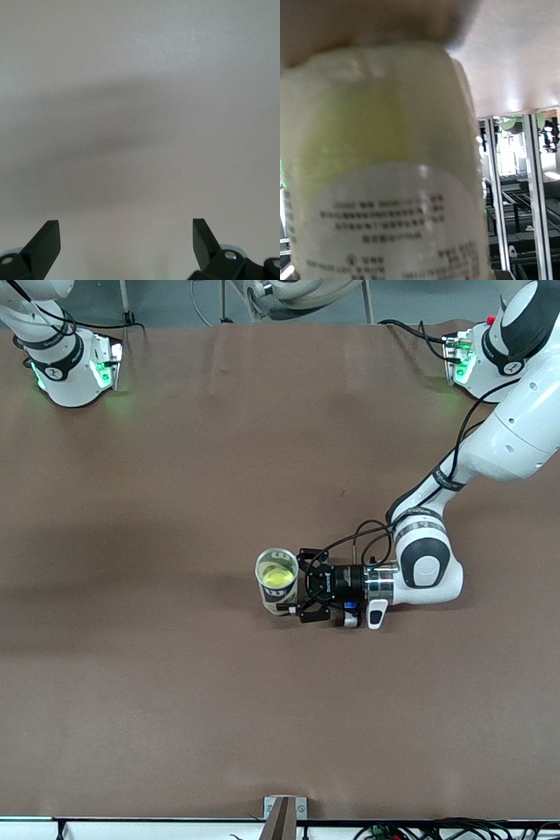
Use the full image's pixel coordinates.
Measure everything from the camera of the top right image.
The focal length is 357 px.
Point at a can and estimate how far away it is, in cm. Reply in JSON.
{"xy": [388, 207], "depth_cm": 9.7}
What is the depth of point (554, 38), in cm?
13.0
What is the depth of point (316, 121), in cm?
9.8
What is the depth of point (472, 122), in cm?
11.3
